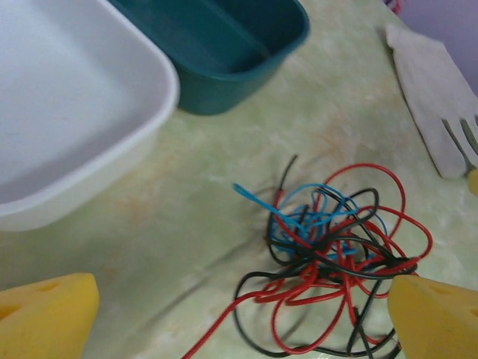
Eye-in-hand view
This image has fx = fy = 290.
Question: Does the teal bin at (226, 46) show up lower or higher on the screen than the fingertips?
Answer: The teal bin at (226, 46) is higher in the 2D image.

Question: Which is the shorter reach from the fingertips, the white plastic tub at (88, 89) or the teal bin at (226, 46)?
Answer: Closest is the white plastic tub.

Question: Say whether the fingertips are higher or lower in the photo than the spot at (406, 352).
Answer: In the photo, the fingertips appear higher than the spot at (406, 352).

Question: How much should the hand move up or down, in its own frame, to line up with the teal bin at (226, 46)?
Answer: Move the gripper 0.043 m up.

